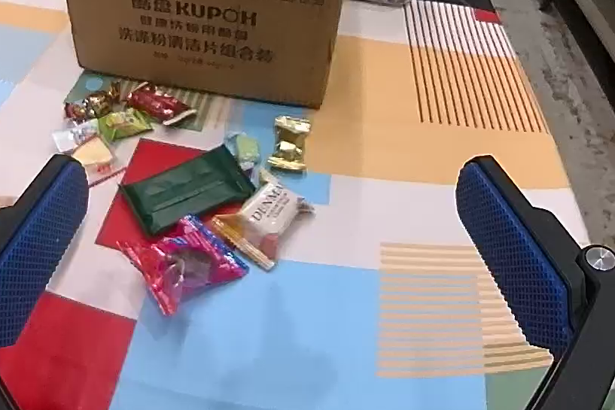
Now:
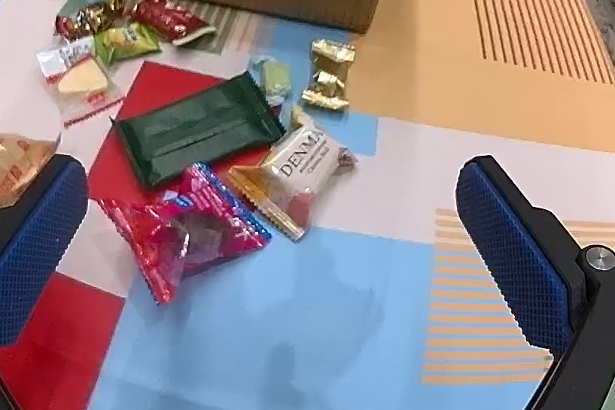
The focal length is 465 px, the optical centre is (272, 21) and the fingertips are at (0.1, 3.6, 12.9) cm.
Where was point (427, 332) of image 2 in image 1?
[380, 337]
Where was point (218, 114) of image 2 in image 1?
[202, 178]
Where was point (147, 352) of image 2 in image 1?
[155, 359]
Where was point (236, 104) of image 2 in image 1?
[216, 169]
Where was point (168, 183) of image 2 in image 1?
[166, 231]
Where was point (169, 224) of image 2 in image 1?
[170, 257]
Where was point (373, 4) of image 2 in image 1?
[323, 86]
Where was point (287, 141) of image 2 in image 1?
[256, 194]
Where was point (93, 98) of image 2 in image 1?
[101, 169]
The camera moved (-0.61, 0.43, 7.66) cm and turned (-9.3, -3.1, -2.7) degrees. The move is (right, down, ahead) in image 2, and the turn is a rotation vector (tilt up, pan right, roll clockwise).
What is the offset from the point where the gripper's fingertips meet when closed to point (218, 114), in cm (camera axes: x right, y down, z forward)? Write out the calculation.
Same point in image 1: (202, 178)
Lens distortion: too large to triangulate
Depth ≈ 26.7 cm
Right of the camera ≈ -3.2 cm
Down from the camera ≈ 5.5 cm
Offset = (right, down, depth) - fingertips = (-3.2, 5.5, 26.7) - (0.1, 3.6, 12.9) = (-3.3, 1.9, 13.8) cm
If I closed now, would that point be between the fingertips? no
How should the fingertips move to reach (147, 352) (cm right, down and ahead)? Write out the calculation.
Same point in image 1: (155, 359)
Lens distortion: too large to triangulate
Depth ≈ 17.2 cm
Right of the camera ≈ -5.9 cm
Down from the camera ≈ 15.6 cm
Offset = (right, down, depth) - fingertips = (-5.9, 15.6, 17.2) - (0.1, 3.6, 12.9) = (-6.0, 12.0, 4.3) cm
If I closed now, would that point be between the fingertips? no
